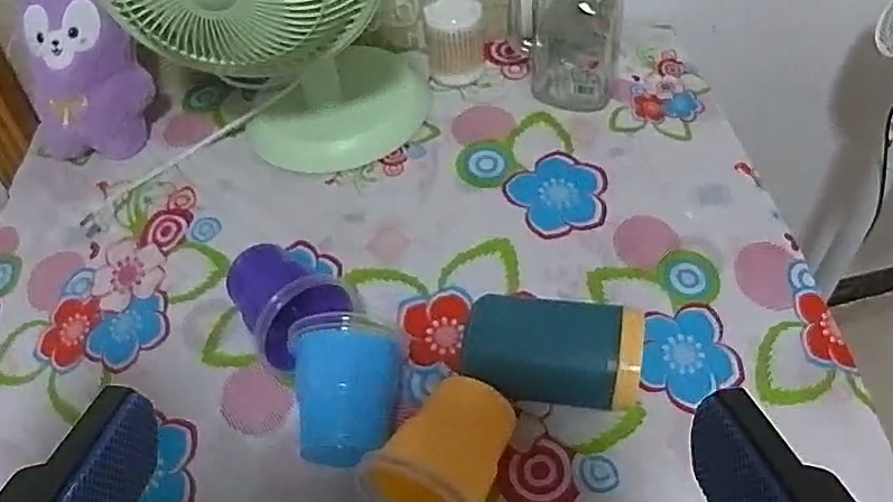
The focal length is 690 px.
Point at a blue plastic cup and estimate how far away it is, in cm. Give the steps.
Pixel: (350, 359)
Endpoints: (347, 313), (347, 467)
Apparent size = 467 − 313 = 154 px
Real size ≈ 9.3 cm
Depth = focal length × real size ÷ apparent size = 690 × 9.3 ÷ 154 = 41.7 cm
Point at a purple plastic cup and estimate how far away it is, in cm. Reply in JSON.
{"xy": [275, 294], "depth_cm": 42.7}
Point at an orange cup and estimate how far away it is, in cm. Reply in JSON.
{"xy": [437, 465], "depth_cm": 33.5}
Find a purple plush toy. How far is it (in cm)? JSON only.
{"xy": [89, 81], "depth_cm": 58.9}
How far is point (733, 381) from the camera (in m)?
0.41
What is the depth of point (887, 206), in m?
1.04
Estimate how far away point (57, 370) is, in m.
0.48
